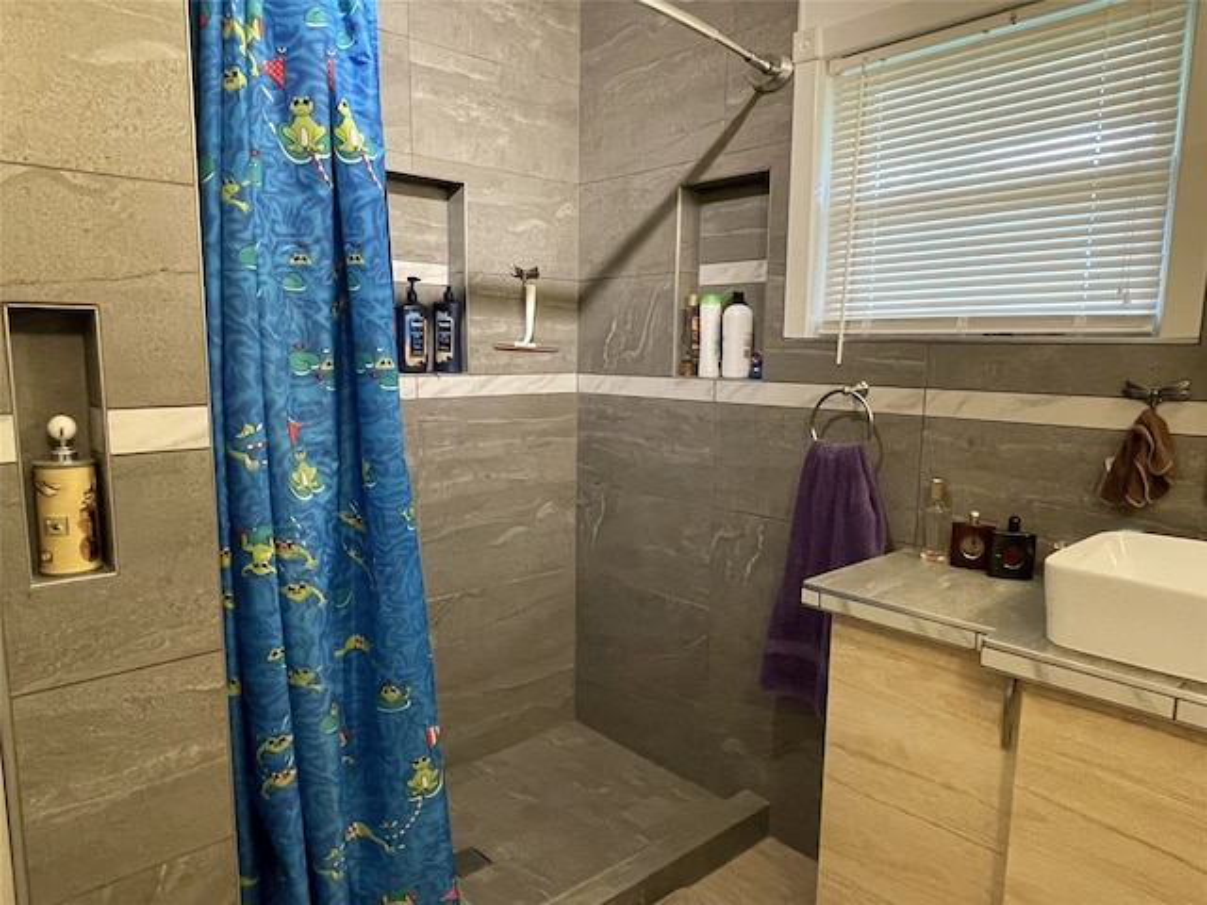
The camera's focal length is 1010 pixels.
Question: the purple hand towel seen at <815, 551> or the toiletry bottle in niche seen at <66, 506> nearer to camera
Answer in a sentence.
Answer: The nearer to the camera, of the purple hand towel seen at <815, 551> and the toiletry bottle in niche seen at <66, 506>, is the toiletry bottle in niche.

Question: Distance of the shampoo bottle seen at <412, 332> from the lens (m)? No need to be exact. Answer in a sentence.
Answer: The depth at the shampoo bottle seen at <412, 332> is 2.3 m.

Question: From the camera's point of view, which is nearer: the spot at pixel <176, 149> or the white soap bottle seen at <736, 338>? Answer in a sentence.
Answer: Measured from the camera, the closer of the spot at pixel <176, 149> and the white soap bottle seen at <736, 338> is the spot at pixel <176, 149>.

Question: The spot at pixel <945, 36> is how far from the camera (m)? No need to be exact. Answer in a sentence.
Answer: The spot at pixel <945, 36> appears at a camera distance of 1.9 m.

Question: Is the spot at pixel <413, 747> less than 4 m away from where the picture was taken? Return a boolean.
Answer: true

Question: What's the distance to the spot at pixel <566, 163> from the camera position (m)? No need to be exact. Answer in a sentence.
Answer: From the lens, the spot at pixel <566, 163> is about 2.6 m away.

